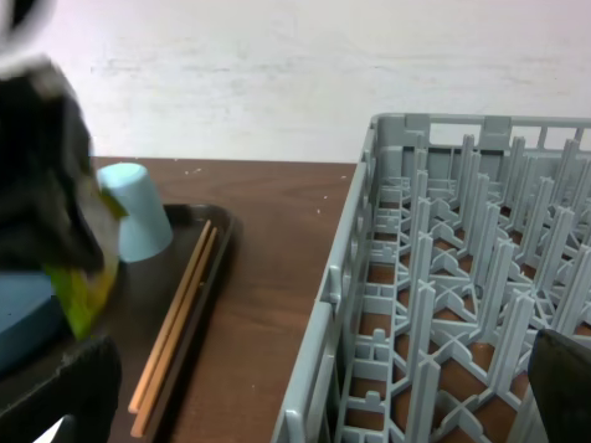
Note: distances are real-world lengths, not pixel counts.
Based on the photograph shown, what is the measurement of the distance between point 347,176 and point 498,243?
327 millimetres

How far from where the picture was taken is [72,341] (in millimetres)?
335

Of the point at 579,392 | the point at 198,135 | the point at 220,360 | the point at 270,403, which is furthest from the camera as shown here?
the point at 198,135

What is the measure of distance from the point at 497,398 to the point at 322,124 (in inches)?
17.29

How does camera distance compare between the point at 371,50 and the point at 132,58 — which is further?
the point at 132,58

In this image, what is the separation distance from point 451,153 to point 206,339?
1.149 ft

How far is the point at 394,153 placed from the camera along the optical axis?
483 mm

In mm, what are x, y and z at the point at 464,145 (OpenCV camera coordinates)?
(196, -87, 450)

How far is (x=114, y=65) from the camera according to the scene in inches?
24.45

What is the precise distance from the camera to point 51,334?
32.8 centimetres

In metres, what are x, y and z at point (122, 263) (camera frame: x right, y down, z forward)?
(-0.174, 0.043, 0.422)

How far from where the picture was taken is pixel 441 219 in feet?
1.524

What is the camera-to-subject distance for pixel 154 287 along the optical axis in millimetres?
387

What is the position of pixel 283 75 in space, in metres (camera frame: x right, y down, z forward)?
(-0.015, -0.207, 0.571)

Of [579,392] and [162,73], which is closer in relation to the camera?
[579,392]

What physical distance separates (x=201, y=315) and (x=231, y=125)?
1.188ft

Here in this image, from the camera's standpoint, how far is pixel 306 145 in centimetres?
61.8

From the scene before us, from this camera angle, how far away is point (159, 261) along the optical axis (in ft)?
1.383

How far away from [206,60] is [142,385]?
458 mm

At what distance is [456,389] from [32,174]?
271 millimetres

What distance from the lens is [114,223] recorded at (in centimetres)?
27.2

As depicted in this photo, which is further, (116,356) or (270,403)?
(270,403)

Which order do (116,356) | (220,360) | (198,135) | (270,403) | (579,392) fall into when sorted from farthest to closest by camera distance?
(198,135) → (220,360) → (270,403) → (116,356) → (579,392)
